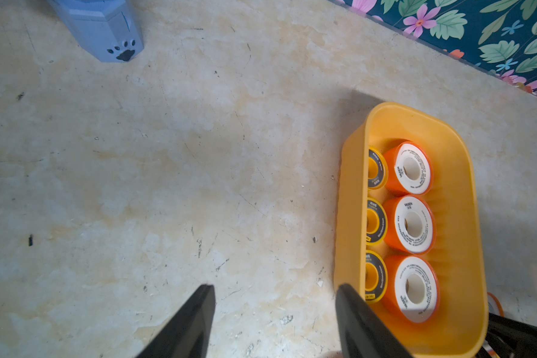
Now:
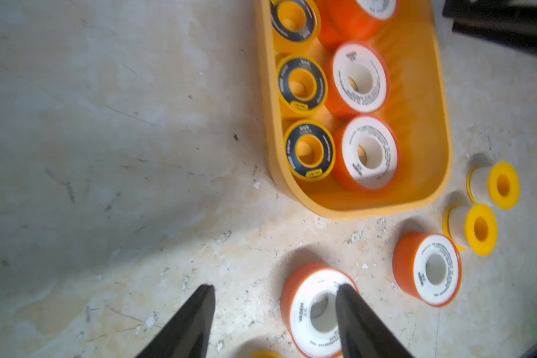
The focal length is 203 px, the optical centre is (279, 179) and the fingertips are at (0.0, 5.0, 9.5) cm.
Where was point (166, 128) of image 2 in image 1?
[271, 219]
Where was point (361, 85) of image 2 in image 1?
[413, 229]
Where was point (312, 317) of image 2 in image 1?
out of view
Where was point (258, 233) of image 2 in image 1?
[312, 325]
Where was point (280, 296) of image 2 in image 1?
out of view
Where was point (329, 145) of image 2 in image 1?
[383, 275]
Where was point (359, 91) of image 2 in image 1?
[411, 234]
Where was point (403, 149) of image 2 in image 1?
[442, 291]
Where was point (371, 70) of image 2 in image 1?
[422, 219]
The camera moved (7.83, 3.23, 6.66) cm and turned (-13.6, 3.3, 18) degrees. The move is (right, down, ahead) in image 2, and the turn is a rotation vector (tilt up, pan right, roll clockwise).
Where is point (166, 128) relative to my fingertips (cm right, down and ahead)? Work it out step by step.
Same point in image 1: (271, 219)
Lens distortion: small
Corrected for the turn = (271, 219) rotated by (13.6, -3.3, -18) degrees = (265, 173)
Disparity in x = 265 − 166 = 99 px
Pixels from centre = 265 − 279 = -14 px
Depth = (focal length × move right − pixels from centre × move ahead) / disparity = (203 × 7.83 − (-14) × 6.66) / 99 = (1589.49 − (-93.24)) / 99 = 1682.73 / 99 = 17.0 cm
Right of the camera ≈ -9.4 cm
Down from the camera ≈ -4.0 cm
From the fingertips = (right, down, depth) − fingertips = (-9.4, -4.0, 17.0) − (0.0, 5.0, 9.5) = (-9.4, -9.0, 7.5) cm
Is that point where the fingertips would close? no
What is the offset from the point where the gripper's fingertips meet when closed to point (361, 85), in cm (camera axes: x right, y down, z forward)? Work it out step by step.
Same point in image 1: (413, 229)
Lens distortion: small, but non-square pixels can throw off triangulation
Depth by eye ≈ 21.7 cm
Right of the camera ≈ 8.9 cm
Down from the camera ≈ -9.4 cm
From the fingertips = (right, down, depth) − fingertips = (8.9, -9.4, 21.7) − (0.0, 5.0, 9.5) = (8.9, -14.4, 12.2) cm
Is that point where the fingertips would close? no
